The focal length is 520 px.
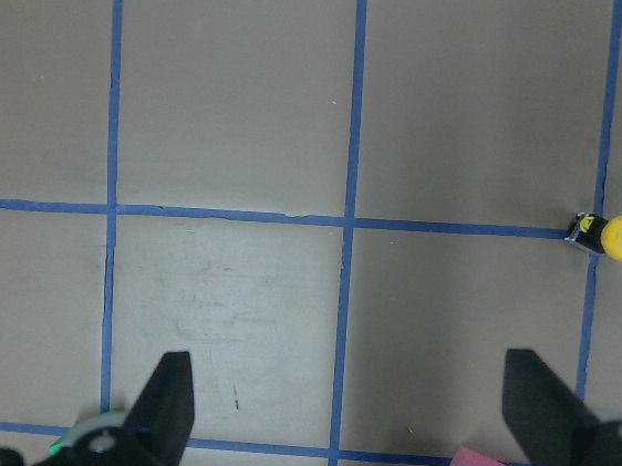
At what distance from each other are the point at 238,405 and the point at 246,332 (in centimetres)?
7.7

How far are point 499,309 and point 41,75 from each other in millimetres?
511

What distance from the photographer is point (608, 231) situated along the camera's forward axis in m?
0.427

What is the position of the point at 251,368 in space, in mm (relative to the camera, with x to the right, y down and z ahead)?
(-60, 137, 525)

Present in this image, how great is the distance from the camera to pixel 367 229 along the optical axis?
0.511 m

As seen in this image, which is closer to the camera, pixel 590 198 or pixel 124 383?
pixel 590 198

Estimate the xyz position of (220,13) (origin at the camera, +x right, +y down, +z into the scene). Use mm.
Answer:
(-88, -213, 504)

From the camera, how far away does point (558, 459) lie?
0.111 m

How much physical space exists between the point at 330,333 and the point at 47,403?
306 mm

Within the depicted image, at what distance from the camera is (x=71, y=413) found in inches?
21.14

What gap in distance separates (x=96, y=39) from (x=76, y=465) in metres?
0.508

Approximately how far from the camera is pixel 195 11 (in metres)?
0.505

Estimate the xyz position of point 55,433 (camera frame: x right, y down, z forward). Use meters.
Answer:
(-0.267, 0.210, 0.539)

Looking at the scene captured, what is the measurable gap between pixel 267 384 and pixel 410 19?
0.386 m

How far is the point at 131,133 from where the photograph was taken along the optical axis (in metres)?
0.515

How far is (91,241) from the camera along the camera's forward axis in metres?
0.524

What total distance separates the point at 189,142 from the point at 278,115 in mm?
92

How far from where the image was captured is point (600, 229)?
45.5 centimetres

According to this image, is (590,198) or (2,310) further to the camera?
(2,310)

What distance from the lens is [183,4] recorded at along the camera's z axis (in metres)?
0.505
